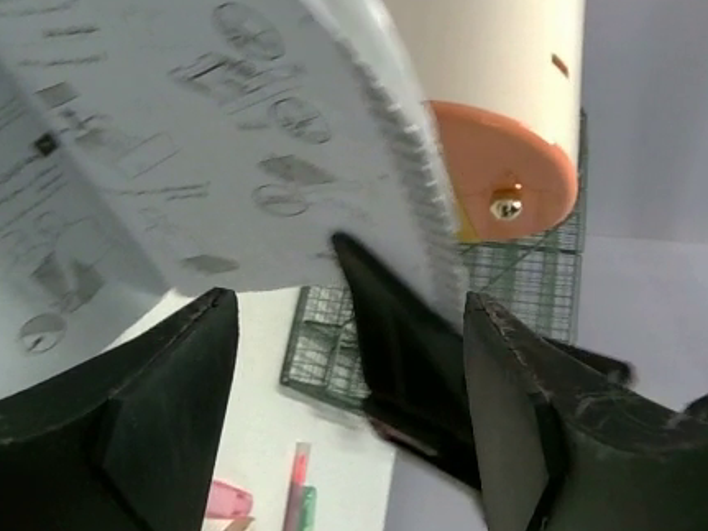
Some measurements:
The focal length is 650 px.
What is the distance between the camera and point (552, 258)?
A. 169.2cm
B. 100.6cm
B
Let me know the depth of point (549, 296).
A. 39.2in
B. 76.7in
A
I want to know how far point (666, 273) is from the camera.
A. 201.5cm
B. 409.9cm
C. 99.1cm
C
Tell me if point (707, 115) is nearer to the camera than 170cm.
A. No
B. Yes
B
